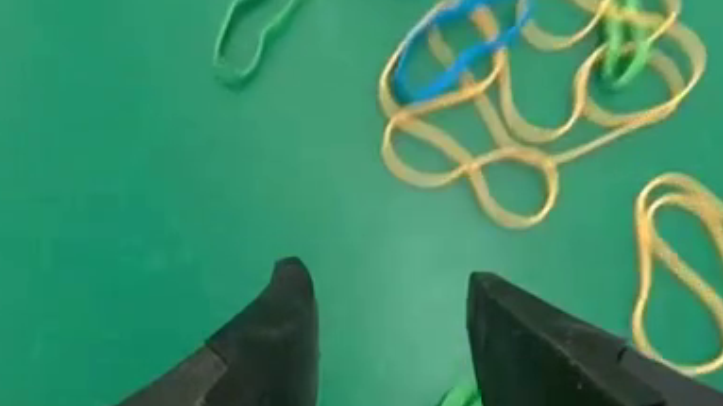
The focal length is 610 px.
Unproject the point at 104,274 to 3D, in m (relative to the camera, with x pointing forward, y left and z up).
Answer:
(0.219, 0.093, -0.026)

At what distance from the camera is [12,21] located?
0.249m

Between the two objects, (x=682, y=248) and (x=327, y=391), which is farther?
(x=682, y=248)

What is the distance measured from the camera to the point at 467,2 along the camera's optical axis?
0.269 m

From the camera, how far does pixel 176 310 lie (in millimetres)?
218

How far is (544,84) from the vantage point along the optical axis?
264 mm

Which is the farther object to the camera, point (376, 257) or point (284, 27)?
point (284, 27)

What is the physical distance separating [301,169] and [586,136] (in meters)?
0.119

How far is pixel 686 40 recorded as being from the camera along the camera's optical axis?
0.918 feet

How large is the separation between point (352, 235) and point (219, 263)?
5.0cm

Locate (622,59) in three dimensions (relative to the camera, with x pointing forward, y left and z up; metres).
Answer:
(0.271, -0.114, 0.063)

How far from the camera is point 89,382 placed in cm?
20.7

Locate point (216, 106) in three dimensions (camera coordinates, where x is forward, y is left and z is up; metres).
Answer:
(0.246, 0.059, 0.039)

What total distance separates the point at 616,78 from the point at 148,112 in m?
0.198

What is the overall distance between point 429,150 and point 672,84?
11.5 cm

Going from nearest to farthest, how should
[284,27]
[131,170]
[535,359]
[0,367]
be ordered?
[535,359], [0,367], [131,170], [284,27]

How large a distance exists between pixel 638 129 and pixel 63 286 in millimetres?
237

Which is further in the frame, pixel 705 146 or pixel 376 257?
pixel 705 146

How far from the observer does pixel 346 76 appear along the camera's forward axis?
25.6cm

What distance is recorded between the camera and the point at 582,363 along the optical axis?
0.072 m

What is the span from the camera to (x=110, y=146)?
0.772 ft

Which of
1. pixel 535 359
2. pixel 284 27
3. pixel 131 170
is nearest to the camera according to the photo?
pixel 535 359

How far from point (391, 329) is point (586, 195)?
0.097m
